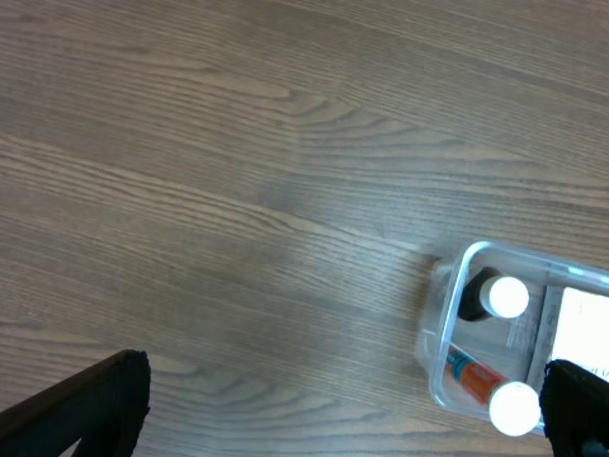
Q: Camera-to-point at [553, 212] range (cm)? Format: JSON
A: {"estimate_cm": 40.5}
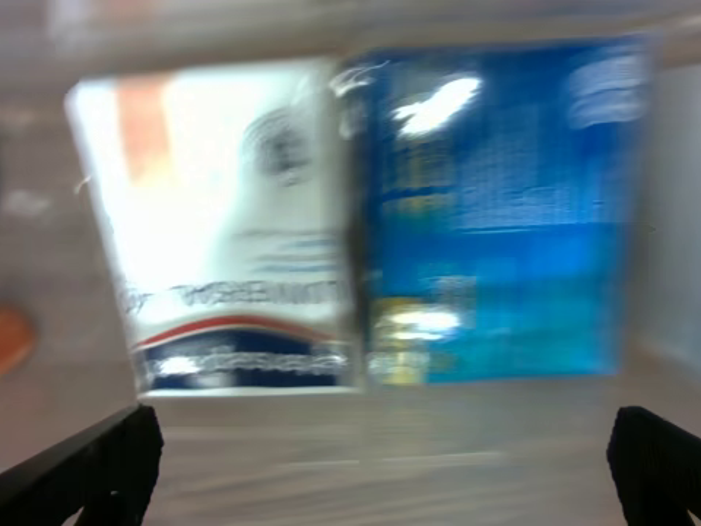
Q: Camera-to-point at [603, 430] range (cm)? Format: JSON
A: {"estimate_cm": 20.4}
